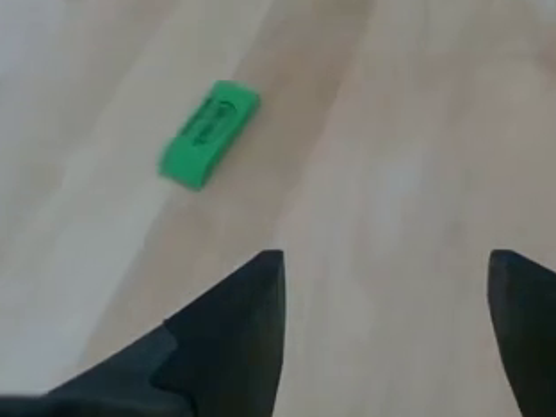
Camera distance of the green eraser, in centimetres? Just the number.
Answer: 23.5
